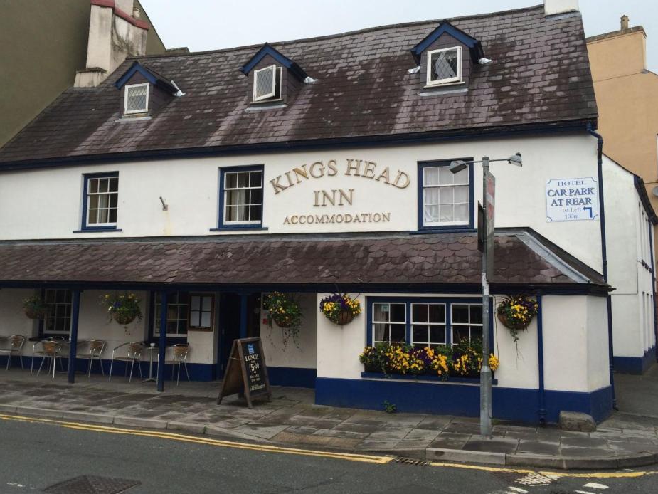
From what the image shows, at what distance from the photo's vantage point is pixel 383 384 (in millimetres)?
12009

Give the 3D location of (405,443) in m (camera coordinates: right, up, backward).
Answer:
(1.18, -3.05, -9.28)

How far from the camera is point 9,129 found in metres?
18.1

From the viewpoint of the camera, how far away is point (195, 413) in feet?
37.0

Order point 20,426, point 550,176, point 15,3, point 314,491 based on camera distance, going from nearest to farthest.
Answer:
point 314,491, point 20,426, point 550,176, point 15,3

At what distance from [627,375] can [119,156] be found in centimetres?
1634

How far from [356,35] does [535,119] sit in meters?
7.28

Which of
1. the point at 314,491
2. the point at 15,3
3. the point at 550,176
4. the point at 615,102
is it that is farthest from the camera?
the point at 615,102

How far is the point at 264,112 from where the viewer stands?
15.9 metres

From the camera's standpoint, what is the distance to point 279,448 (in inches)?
360

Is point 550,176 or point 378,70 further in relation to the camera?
point 378,70

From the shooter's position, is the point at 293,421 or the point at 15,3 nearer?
the point at 293,421

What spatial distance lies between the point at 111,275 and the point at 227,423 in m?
5.59

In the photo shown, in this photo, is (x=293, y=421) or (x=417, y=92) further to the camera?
(x=417, y=92)

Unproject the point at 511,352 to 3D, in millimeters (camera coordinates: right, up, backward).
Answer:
(3478, -2011, -11371)

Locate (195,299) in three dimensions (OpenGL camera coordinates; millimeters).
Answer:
(-3545, -1392, -15746)

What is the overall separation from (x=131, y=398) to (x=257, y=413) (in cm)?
316

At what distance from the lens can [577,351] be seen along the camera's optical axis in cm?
1094

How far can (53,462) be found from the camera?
7873 millimetres

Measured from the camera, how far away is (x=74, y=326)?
1471 centimetres

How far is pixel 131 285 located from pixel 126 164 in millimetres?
3976

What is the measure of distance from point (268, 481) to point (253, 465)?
800mm

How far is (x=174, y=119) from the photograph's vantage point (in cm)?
1675
